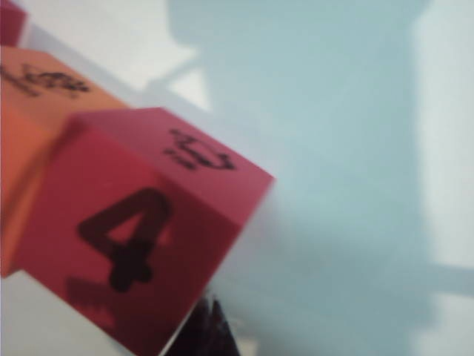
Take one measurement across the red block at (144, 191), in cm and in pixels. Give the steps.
Actual size ≈ 6.8 cm
Edge pixels: (72, 305), (187, 124)
Size in the image = √((187 − 72)² + (305 − 124)²) = 214 px
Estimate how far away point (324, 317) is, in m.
0.134
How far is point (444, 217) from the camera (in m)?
0.114
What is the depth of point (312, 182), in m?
0.122
